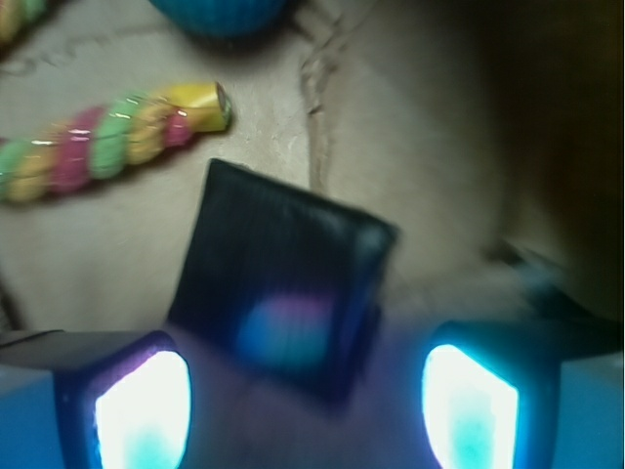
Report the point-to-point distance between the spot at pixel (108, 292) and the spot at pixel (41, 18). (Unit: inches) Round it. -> 4 in
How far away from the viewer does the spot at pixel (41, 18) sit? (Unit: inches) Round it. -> 4 in
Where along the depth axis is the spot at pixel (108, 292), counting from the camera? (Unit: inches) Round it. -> 4 in
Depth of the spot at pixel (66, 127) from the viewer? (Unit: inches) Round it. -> 3 in
